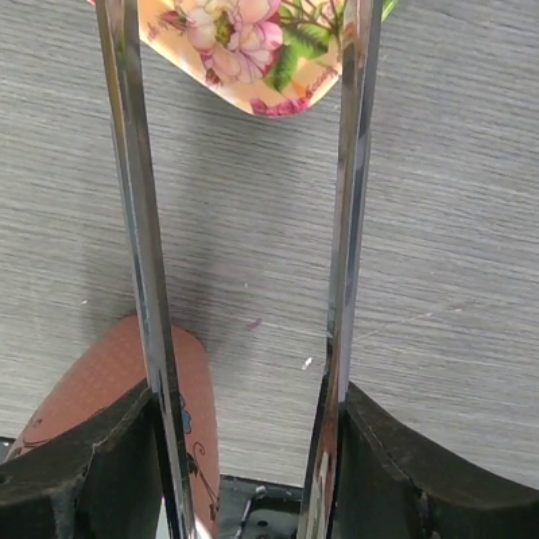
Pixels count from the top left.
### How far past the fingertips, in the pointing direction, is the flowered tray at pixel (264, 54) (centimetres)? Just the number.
10.4

